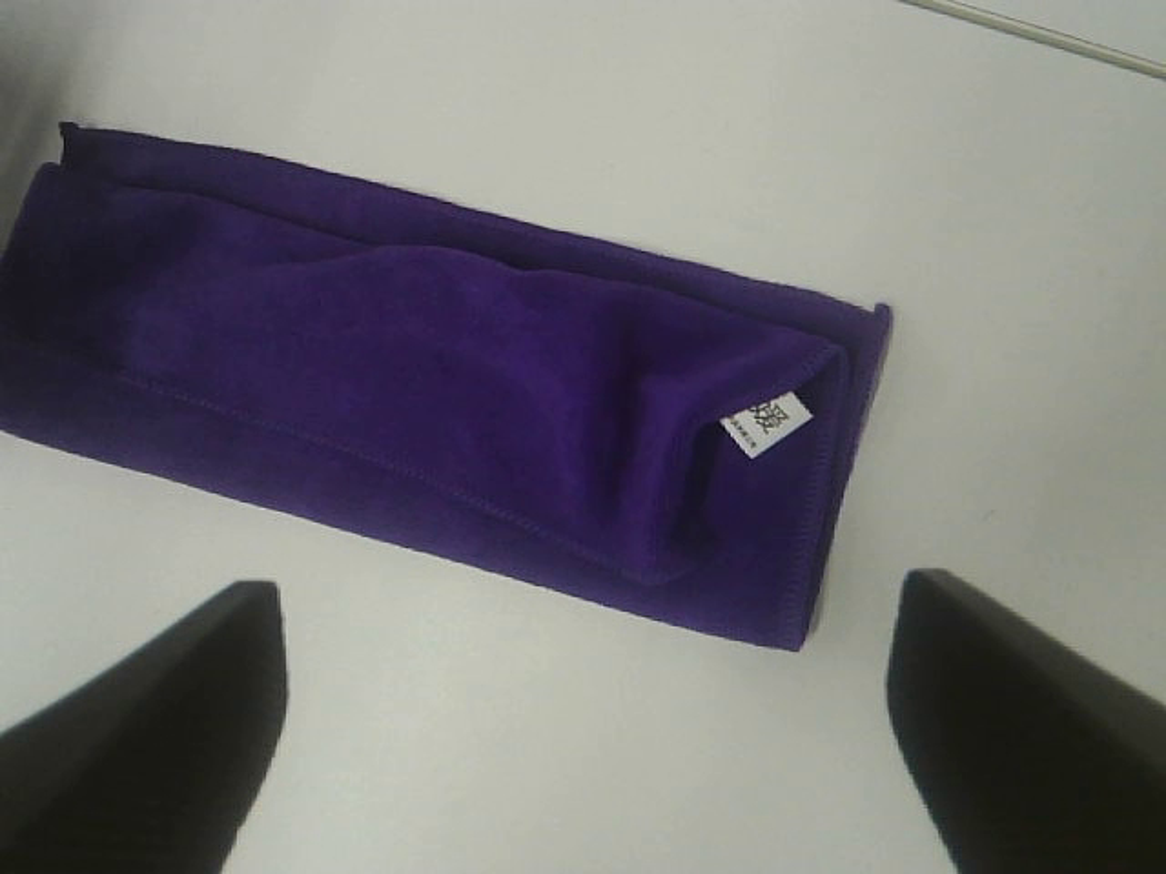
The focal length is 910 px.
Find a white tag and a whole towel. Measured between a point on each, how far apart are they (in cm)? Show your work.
White tag: at (777, 423), depth: about 29.2 cm
Whole towel: at (419, 365), depth: about 32.0 cm
Gap across the image: about 12.1 cm
Depth gap = 32.0 - 29.2 = 2.8 cm
Distance = sqrt(gap across the image^2 + depth gap^2) = sqrt(12.1^2 + 2.8^2) = 12.4 cm
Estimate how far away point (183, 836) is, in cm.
9.3
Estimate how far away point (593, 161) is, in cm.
31.8
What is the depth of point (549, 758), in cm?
30.9
